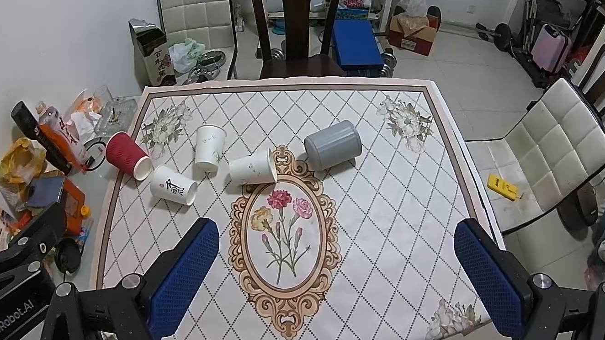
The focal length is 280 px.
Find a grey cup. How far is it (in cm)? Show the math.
Pixel: (337, 143)
Edges: (308, 156), (358, 134)
Size in the image = √((358 − 308)² + (156 − 134)²) = 55 px
Physical size ≈ 11.5 cm
Depth = focal length × physical size / size in the image = 280 × 11.5 / 55 = 58.5 cm
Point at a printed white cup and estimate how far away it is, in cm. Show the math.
Pixel: (256, 168)
Edges: (249, 155), (255, 183)
Size in the image = √((255 − 249)² + (183 − 155)²) = 29 px
Physical size ≈ 5.8 cm
Depth = focal length × physical size / size in the image = 280 × 5.8 / 29 = 56.0 cm
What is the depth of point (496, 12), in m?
2.555
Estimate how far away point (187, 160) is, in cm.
60.0
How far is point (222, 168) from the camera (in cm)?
59.8
